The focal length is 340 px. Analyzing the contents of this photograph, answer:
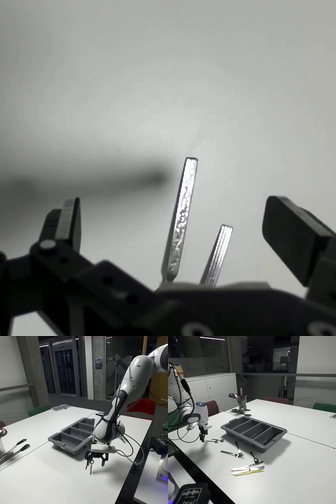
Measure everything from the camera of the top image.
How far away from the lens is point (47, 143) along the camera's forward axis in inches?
7.28

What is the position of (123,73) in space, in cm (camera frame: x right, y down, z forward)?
(-2.6, -5.5, 19.6)

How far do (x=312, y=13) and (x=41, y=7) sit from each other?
0.567 ft

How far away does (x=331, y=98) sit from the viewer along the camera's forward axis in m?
0.255

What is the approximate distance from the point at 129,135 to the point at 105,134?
1.5 centimetres

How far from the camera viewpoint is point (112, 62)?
0.193 meters

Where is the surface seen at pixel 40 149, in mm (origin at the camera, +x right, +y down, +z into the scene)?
(-73, -10, 184)

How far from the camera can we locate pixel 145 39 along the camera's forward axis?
199 millimetres

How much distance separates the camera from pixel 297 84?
0.797ft

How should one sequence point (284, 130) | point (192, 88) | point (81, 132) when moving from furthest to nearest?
1. point (284, 130)
2. point (192, 88)
3. point (81, 132)

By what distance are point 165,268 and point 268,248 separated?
7.8 centimetres

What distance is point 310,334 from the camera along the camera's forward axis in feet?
0.243

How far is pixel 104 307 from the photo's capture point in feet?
0.261

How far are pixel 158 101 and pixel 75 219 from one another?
0.101m

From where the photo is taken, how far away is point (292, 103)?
244mm

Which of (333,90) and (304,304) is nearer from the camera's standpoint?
(304,304)

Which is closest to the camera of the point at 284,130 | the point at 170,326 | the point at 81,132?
the point at 170,326

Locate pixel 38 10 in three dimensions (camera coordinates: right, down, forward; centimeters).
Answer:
(-6.9, -8.6, 17.3)

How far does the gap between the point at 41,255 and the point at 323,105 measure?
0.220 metres

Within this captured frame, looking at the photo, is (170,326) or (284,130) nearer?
(170,326)

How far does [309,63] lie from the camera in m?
0.244

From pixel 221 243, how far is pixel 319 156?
9.3 cm

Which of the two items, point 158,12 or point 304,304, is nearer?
point 304,304
